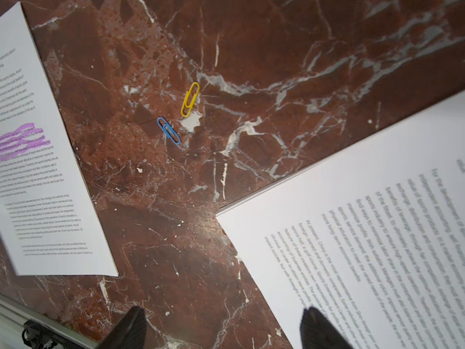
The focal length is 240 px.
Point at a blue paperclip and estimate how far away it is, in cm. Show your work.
Pixel: (167, 128)
Edges: (158, 117), (179, 144)
Size in the image = sqrt((179 - 158)**2 + (144 - 117)**2) = 34 px
True size ~ 2.9 cm
Distance from the camera = focal length * true size / size in the image = 240 * 2.9 / 34 = 20.5 cm
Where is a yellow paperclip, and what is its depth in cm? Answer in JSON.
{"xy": [185, 106], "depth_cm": 20.2}
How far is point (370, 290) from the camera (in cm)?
18.6
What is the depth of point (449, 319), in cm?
17.0
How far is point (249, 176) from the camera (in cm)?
19.8
